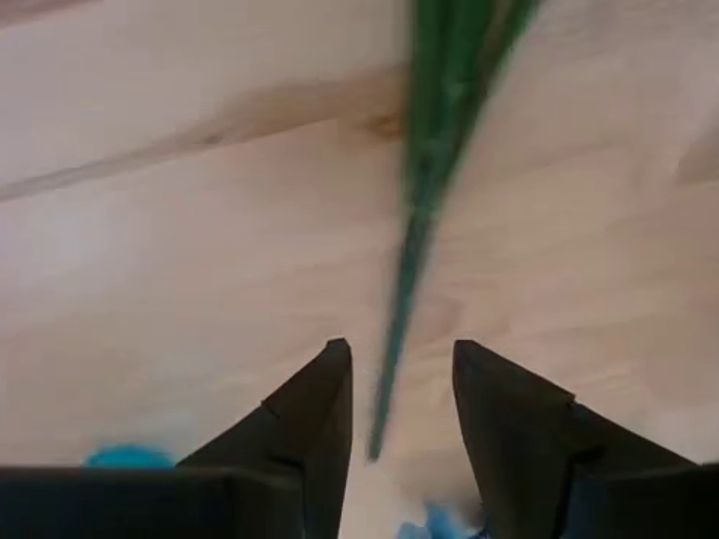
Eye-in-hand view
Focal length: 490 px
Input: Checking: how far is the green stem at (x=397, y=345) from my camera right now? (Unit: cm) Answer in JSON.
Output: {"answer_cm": 18.6}
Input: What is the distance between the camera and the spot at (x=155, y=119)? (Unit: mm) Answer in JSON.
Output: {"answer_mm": 155}
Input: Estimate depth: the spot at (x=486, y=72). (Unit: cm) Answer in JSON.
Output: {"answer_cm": 14.6}
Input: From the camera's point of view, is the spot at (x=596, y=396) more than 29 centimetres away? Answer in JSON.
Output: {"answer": false}
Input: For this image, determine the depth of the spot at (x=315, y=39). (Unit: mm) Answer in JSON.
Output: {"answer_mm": 145}
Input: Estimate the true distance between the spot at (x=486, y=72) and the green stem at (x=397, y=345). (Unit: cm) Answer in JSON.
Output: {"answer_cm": 10.0}
